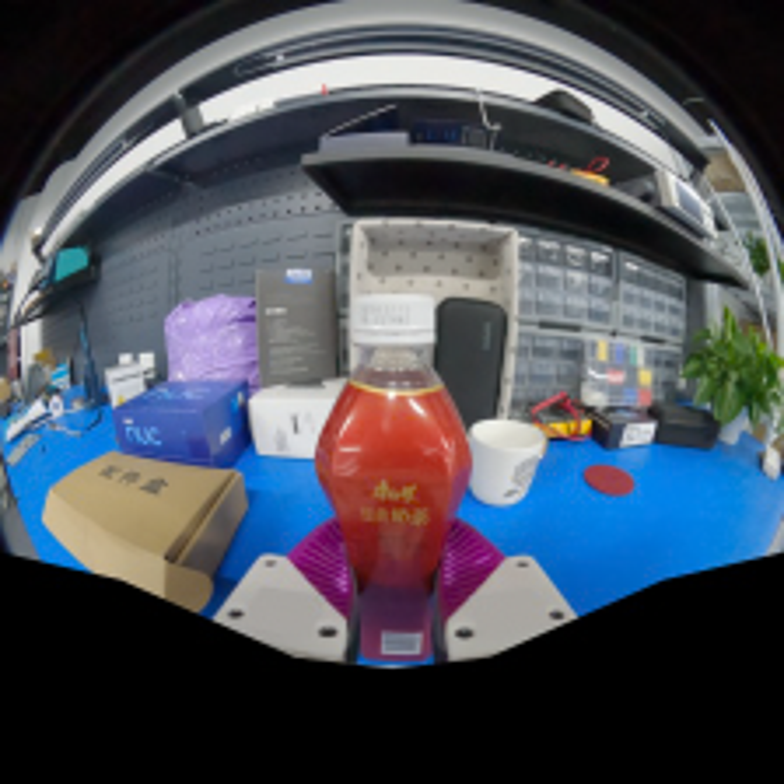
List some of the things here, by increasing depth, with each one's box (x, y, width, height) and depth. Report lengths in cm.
- white mug: [469, 420, 81, 88], 29.8 cm
- blue box: [112, 382, 140, 87], 32.5 cm
- red round coaster: [584, 466, 50, 31], 34.6 cm
- black box: [588, 406, 70, 42], 43.2 cm
- white box: [248, 378, 98, 80], 43.2 cm
- black rectangular case: [434, 298, 74, 129], 43.9 cm
- dark gray box: [256, 266, 84, 122], 47.5 cm
- purple plastic bag: [164, 294, 95, 98], 48.0 cm
- clear plastic organizer box: [518, 228, 98, 101], 49.6 cm

